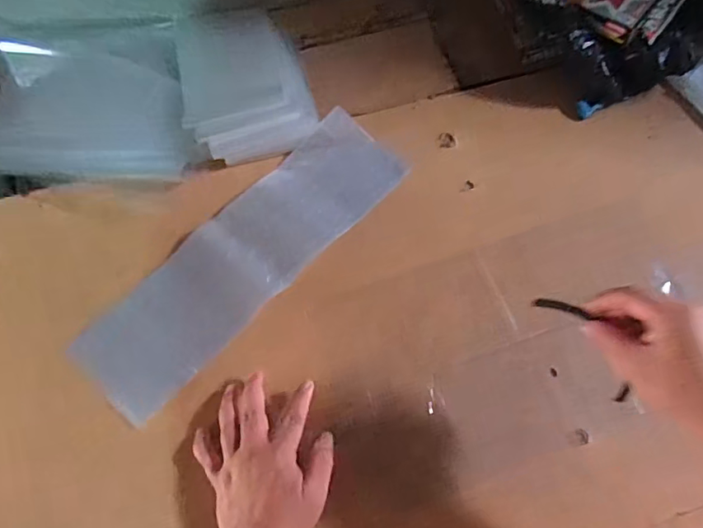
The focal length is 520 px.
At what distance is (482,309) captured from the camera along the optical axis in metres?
0.515

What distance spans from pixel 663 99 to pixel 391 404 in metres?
0.495

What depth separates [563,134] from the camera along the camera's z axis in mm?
579

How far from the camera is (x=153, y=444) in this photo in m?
0.488

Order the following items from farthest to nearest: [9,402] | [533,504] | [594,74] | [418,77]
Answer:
[418,77] → [594,74] → [9,402] → [533,504]

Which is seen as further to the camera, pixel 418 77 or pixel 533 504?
pixel 418 77

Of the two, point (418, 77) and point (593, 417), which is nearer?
point (593, 417)

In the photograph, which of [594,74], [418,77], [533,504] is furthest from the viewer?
[418,77]

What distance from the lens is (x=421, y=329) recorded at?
1.683ft

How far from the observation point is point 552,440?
45.3 centimetres

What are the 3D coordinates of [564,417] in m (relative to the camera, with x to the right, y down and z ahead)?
(0.202, 0.144, 0.461)

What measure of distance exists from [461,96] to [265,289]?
0.321 meters

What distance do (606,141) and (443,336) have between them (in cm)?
29.9

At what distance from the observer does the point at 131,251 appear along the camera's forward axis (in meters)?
0.584

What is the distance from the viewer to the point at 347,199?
57.9 centimetres

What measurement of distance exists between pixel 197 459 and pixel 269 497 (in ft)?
0.286

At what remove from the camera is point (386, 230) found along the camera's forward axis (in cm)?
56.5

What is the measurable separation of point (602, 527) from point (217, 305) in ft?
1.343

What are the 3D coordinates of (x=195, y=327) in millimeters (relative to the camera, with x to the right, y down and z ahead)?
(-145, 63, 530)

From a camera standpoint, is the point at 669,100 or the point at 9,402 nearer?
the point at 9,402

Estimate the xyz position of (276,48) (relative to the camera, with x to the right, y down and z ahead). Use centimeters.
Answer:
(-8.6, -26.4, 69.3)

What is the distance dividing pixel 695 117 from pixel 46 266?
0.733m

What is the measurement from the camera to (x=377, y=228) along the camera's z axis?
56.6 centimetres
